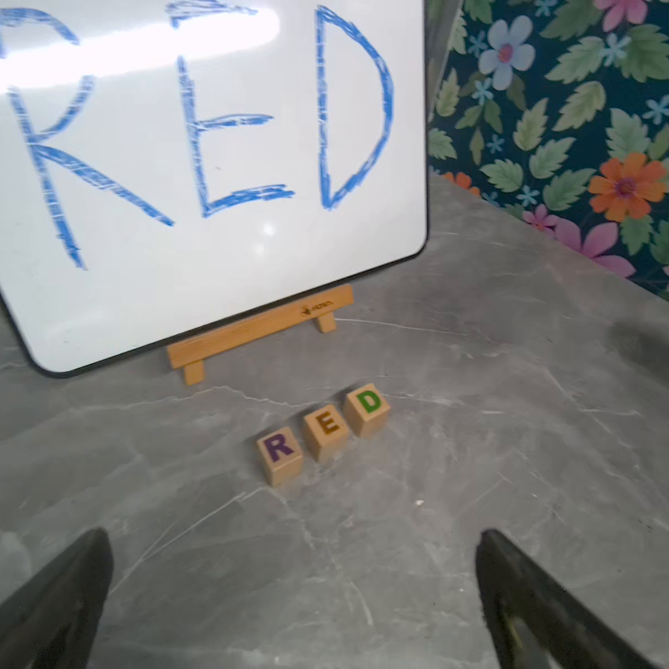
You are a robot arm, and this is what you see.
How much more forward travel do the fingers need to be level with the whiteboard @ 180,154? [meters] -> about 0.27 m
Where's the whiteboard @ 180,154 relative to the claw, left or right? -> left
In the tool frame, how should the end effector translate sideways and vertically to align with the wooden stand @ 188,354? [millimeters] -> left by 100 mm and down by 77 mm
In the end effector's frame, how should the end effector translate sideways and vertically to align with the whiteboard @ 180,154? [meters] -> left by 0.10 m and up by 0.07 m
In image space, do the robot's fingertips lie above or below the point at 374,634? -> above
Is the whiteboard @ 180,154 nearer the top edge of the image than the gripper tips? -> yes
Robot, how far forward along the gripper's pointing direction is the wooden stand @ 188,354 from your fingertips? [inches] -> about 9 in
